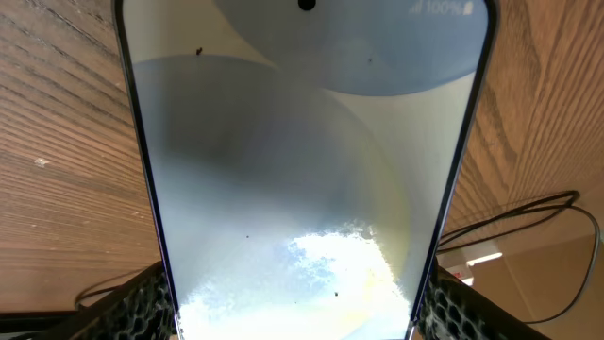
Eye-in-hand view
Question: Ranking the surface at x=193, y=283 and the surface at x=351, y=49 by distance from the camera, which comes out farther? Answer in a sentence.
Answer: The surface at x=193, y=283 is the more distant one.

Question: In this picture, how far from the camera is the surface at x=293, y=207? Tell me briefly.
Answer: Estimated at 7.7 centimeters.

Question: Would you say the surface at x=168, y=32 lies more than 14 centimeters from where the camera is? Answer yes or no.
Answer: No

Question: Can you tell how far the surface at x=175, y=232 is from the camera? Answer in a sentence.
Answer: The depth is 8.0 centimeters.

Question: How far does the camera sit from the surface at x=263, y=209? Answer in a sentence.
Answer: I'd estimate 7.7 centimeters.

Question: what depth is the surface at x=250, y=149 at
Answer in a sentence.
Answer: That's 7.1 centimeters.

